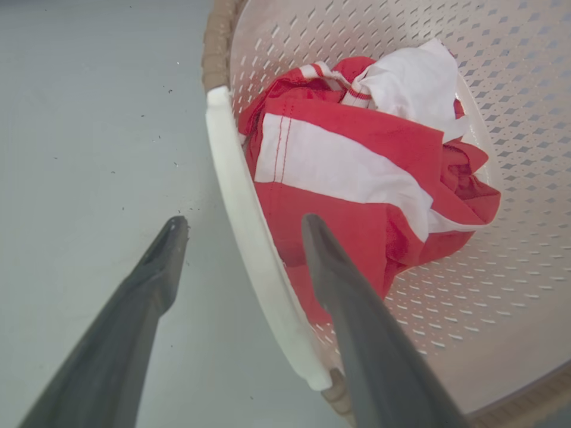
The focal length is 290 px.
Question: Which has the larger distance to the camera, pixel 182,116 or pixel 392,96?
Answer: Pixel 182,116.

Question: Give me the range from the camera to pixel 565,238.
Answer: About 25.9 cm.

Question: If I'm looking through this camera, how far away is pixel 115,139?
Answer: About 26.4 cm.

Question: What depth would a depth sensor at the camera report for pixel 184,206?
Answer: About 27.7 cm.

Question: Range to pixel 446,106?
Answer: About 27.8 cm.

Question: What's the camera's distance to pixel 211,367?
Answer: About 28.1 cm.

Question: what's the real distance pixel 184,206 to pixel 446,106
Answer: About 26.2 cm.

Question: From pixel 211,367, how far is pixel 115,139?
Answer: About 24.2 cm.

